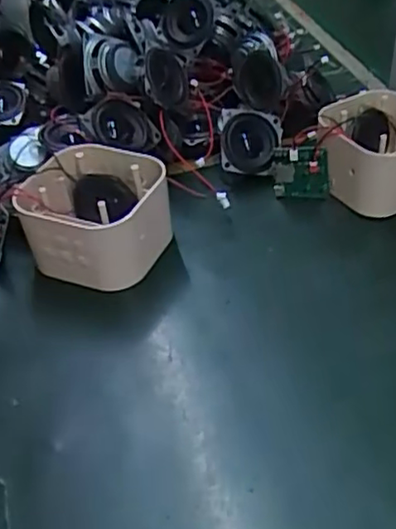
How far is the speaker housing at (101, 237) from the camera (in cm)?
45.9
